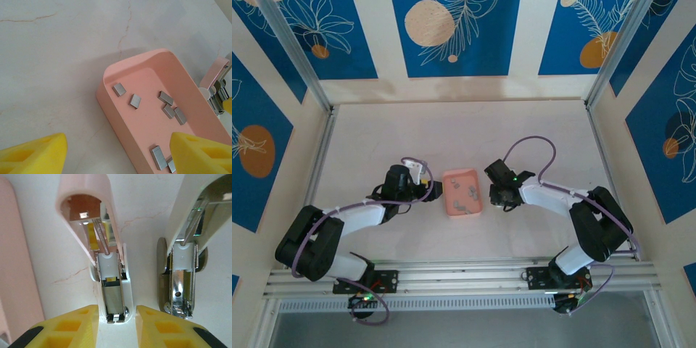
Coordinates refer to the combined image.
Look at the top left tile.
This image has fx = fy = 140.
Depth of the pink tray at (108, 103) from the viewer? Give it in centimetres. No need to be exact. 15 cm
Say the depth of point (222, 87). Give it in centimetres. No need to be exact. 28 cm
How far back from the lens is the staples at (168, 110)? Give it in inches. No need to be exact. 8 in
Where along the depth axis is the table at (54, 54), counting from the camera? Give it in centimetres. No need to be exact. 18 cm
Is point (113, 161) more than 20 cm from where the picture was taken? No
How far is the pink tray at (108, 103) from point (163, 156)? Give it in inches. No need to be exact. 4 in
